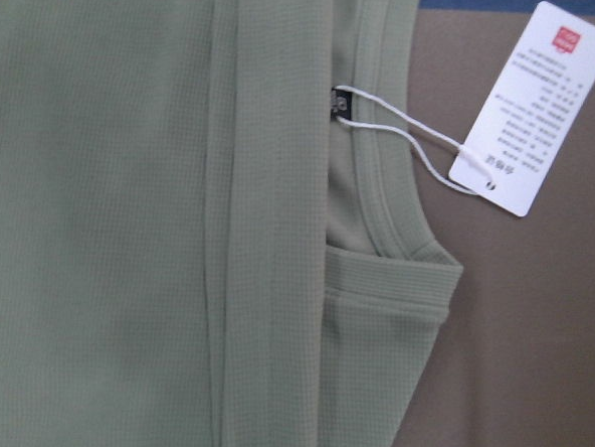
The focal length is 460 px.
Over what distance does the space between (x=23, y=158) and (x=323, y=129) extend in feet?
0.458

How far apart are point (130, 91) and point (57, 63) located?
3.7cm

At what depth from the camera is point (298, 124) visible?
0.213 metres

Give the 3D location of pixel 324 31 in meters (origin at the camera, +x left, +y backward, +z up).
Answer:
(-0.012, -0.217, 0.089)

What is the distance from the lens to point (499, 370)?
20.8 centimetres

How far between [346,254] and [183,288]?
2.95 inches

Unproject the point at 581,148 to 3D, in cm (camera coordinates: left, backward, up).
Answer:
(-13.3, -21.7, 3.5)

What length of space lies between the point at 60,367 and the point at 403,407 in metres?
0.152

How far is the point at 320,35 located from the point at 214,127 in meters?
0.065

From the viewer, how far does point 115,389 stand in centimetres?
20.5

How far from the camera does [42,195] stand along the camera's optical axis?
0.704 feet

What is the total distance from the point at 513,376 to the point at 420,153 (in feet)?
0.357

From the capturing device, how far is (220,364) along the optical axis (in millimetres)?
206

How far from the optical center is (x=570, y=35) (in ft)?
0.728

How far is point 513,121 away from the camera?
0.718 feet

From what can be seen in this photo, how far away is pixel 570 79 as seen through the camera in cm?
22.0

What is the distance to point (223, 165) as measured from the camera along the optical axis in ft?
0.704

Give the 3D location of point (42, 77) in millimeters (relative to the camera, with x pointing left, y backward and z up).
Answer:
(120, -220, 69)
